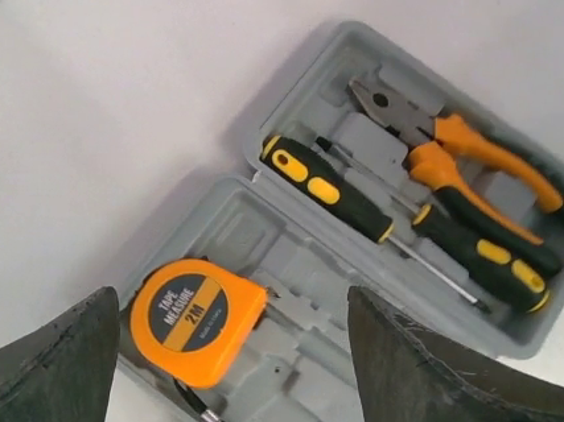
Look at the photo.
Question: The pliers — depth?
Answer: 30.6 centimetres

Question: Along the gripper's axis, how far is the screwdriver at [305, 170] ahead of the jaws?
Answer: 13.0 centimetres

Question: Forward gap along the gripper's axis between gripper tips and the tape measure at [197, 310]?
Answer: 5.5 centimetres

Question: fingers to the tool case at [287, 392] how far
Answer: 13.9 centimetres

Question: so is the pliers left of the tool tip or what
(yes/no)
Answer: No

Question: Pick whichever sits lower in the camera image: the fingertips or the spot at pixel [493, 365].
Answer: The spot at pixel [493, 365]

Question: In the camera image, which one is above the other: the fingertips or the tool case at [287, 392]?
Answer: The fingertips

